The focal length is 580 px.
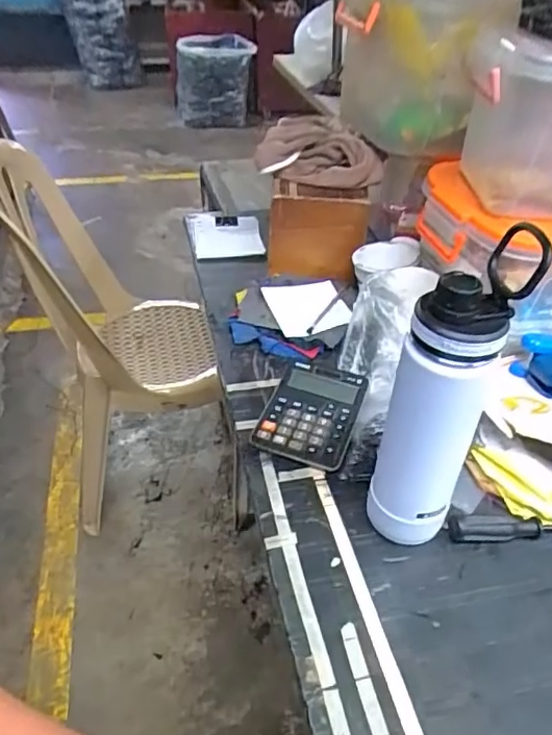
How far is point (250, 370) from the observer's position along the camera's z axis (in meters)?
0.742

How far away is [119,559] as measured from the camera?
55.02 inches

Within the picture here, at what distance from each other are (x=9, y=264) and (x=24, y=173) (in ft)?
5.048

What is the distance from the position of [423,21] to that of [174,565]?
3.921 feet

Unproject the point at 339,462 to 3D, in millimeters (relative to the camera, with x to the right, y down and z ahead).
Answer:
(67, 102, 619)

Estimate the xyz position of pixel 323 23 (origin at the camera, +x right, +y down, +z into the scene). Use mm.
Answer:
(158, -1148, 1938)

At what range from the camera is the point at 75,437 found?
1.730 m

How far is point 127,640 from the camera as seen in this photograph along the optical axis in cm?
123.2

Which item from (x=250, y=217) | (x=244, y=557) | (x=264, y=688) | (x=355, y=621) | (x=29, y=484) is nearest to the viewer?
(x=355, y=621)

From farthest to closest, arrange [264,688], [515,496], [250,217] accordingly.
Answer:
[264,688]
[250,217]
[515,496]

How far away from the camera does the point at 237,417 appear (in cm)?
68.2

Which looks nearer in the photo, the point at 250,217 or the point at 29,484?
the point at 250,217

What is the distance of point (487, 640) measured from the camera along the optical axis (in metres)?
0.483

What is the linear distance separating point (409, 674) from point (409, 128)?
25.91 inches

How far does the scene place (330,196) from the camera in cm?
82.0

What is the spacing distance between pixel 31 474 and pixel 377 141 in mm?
1338

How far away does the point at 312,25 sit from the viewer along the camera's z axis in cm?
199.7

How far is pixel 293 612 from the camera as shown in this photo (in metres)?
0.504

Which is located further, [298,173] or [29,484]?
[29,484]

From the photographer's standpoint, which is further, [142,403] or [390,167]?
[142,403]

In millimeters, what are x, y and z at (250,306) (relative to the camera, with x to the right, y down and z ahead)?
(-37, -88, 837)

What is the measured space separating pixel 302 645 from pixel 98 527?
109.8 centimetres

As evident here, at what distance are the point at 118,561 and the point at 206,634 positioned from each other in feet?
0.956
